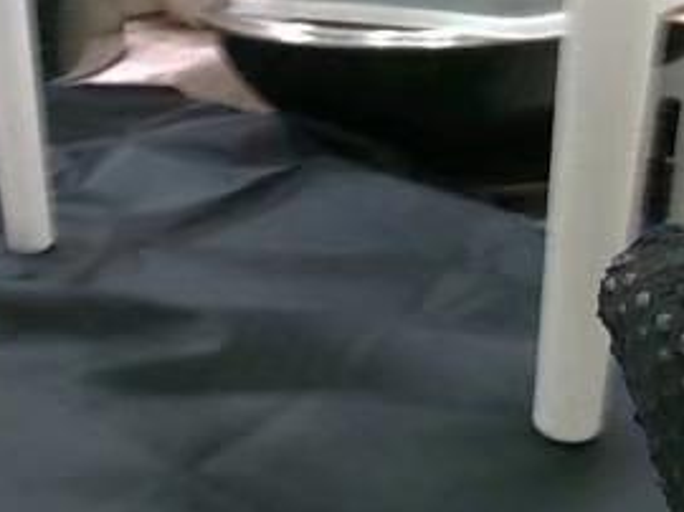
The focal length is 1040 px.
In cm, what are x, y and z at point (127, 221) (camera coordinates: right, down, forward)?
(-12.9, -2.1, 61.4)

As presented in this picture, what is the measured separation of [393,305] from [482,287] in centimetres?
4.8

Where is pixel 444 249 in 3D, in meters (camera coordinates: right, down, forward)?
(0.054, -0.004, 0.571)

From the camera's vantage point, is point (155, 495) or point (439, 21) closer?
point (155, 495)

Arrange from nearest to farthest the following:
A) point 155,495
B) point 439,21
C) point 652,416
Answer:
point 652,416 < point 155,495 < point 439,21

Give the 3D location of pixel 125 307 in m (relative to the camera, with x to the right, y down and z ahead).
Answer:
(-0.109, 0.026, 0.511)

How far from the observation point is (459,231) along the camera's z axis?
59.5 centimetres

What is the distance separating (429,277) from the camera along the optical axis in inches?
21.30

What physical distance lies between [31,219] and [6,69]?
0.086 m

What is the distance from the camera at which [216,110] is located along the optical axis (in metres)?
0.823

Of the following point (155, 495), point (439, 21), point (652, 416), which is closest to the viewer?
point (652, 416)

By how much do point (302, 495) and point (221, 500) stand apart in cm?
2.9

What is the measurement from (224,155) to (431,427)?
0.358 metres

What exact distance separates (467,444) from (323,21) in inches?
17.81

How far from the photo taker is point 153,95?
0.869 m

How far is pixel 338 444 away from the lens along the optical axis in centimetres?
40.4

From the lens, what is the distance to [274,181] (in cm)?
68.2

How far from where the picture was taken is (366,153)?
28.82 inches

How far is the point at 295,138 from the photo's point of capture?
0.761 metres

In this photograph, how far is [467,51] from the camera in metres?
0.685

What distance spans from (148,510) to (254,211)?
28.7 centimetres
